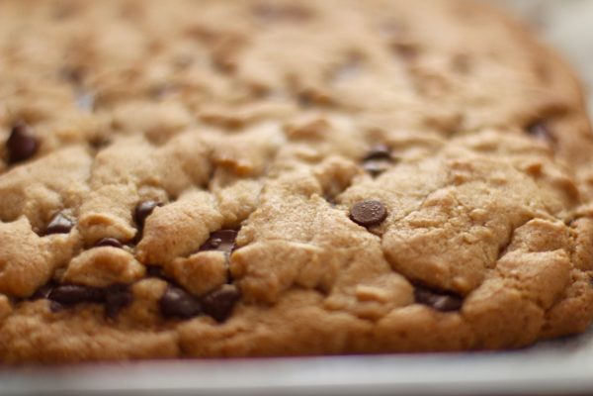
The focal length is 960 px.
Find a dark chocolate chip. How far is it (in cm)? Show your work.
Location: (75, 294)
Endpoints: (47, 295), (103, 294)
Apparent size = sqrt((103 - 47)^2 + (295 - 294)^2) = 56 px
True size: about 1.3 cm
Distance = focal length * true size / apparent size = 960 * 1.3 / 56 = 22.3 cm
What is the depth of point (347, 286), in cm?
22.5
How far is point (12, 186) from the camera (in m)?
0.25
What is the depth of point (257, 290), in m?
0.22
